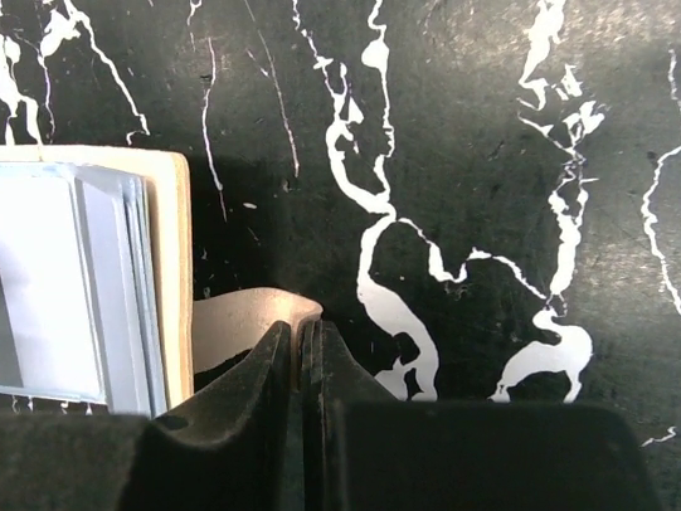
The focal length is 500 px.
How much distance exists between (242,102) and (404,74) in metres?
0.049

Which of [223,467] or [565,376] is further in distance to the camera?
[565,376]

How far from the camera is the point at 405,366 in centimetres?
14.8

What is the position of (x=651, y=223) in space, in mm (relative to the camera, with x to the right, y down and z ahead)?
(72, -7, 117)

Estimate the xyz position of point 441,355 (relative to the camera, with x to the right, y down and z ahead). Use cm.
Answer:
(2.9, 2.9, 14.3)

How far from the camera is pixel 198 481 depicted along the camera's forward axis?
46mm

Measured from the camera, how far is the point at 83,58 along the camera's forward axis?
6.43 inches

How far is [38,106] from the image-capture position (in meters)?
0.176

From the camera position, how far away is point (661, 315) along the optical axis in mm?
120

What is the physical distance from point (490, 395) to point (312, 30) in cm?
11.2

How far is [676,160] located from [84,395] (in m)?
0.209

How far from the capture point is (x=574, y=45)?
114 mm

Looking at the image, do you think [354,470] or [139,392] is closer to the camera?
[354,470]

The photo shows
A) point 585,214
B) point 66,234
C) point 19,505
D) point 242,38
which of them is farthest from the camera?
point 66,234

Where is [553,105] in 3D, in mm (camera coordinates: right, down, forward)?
(50, -35, 118)

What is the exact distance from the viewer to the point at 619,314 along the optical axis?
124 mm

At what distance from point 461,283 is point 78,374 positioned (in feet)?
0.495

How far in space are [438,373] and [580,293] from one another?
0.045m

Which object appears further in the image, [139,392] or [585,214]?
[139,392]

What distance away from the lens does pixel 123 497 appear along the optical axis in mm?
30

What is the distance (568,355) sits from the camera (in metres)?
0.130

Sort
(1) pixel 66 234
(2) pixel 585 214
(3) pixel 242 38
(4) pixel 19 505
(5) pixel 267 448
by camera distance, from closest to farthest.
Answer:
(4) pixel 19 505 → (5) pixel 267 448 → (2) pixel 585 214 → (3) pixel 242 38 → (1) pixel 66 234

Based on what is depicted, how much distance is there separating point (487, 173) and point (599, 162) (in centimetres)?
2.5
